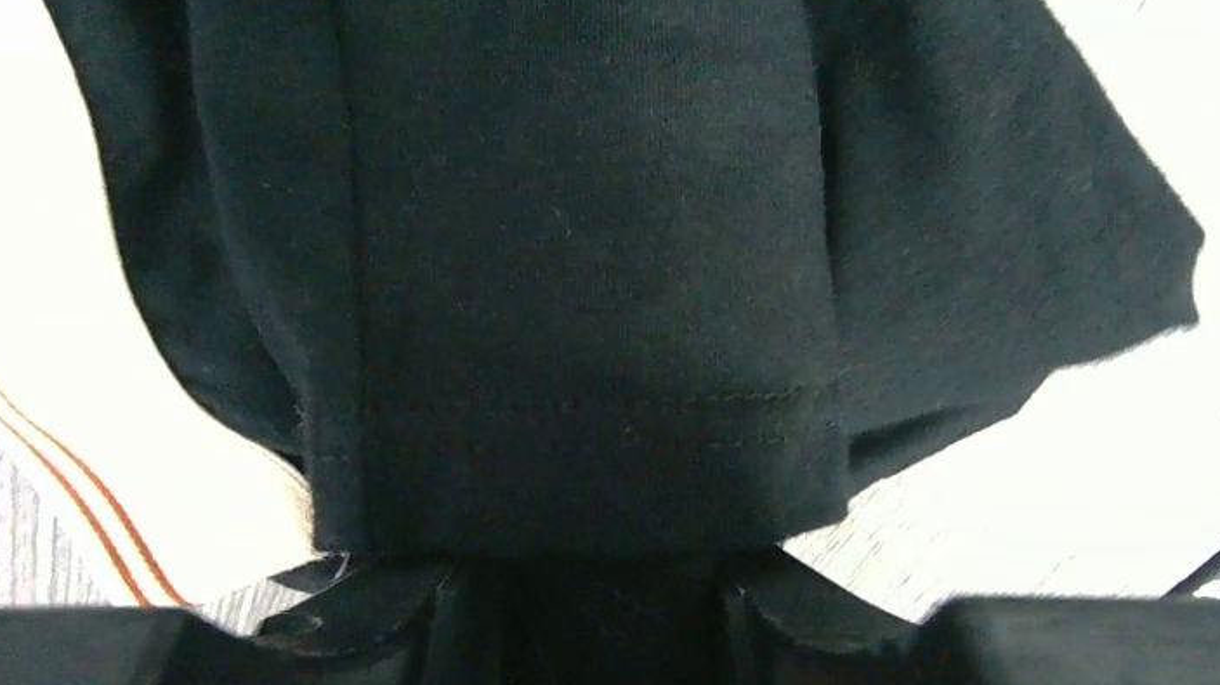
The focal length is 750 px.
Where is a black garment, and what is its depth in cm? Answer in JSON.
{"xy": [606, 254], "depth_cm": 9.2}
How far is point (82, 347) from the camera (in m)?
0.123
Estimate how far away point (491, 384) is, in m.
0.094
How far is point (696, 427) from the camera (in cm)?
9.3
